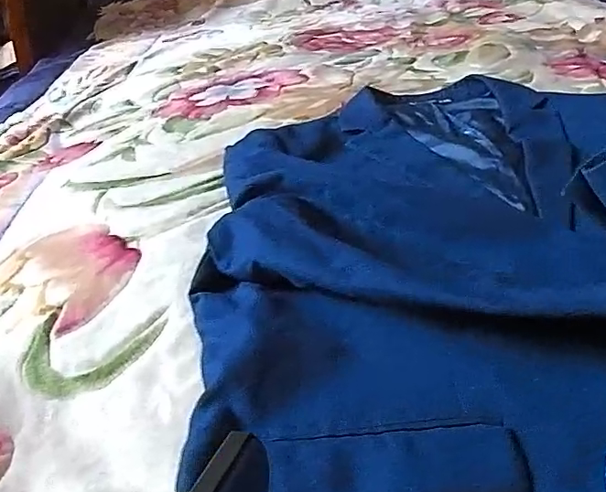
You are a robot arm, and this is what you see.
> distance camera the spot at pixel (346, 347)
Approximately 28.6 centimetres
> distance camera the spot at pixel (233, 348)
Approximately 28.4 centimetres
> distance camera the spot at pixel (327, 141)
Approximately 52.5 centimetres
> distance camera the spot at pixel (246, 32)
Approximately 109.8 centimetres
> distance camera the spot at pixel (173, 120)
Approximately 67.3 centimetres
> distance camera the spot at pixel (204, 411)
Approximately 25.3 centimetres
